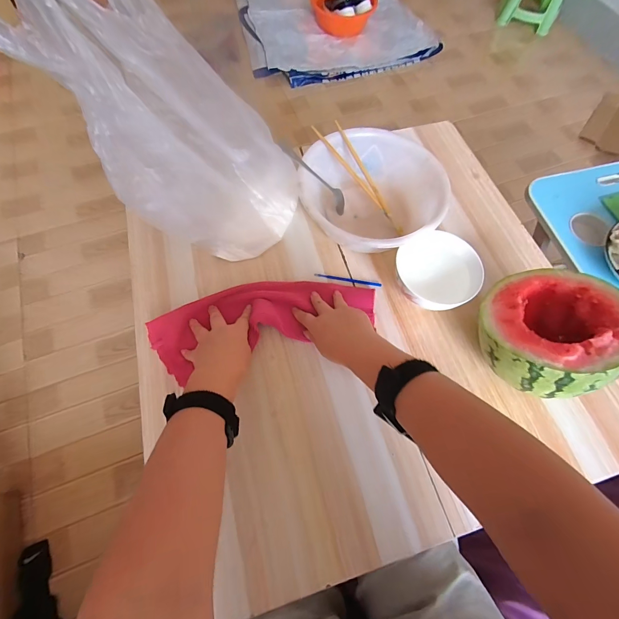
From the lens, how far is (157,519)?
211mm

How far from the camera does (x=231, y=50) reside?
144.0cm

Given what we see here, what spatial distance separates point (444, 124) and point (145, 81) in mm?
604

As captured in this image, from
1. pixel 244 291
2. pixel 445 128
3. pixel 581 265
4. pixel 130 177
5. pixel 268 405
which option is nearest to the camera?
pixel 130 177

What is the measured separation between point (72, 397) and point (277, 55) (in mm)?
1641

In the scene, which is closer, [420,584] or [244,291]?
[420,584]

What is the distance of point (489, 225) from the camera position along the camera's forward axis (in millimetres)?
597

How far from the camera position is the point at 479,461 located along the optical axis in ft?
0.82

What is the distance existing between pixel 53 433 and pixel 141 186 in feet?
2.86

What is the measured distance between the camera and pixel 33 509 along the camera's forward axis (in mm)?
848

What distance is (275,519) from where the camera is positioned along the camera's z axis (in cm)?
38.9

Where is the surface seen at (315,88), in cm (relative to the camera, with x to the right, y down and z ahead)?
(2.6, -104.9, 152.8)

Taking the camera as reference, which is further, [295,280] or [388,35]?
[388,35]

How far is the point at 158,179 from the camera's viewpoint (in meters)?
0.38

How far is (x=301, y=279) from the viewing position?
1.744ft

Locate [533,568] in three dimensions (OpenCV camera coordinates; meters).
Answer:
(0.144, 0.167, 0.208)

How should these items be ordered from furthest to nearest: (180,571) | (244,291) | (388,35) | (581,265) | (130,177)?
(388,35), (581,265), (244,291), (130,177), (180,571)

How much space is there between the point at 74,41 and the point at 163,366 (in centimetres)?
36.3

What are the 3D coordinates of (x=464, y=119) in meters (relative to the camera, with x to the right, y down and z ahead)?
(0.714, -0.876, 1.485)

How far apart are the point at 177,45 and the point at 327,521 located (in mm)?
551

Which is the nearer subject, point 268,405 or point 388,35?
point 268,405

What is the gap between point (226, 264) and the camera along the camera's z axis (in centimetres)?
53.5

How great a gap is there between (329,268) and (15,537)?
98.5cm
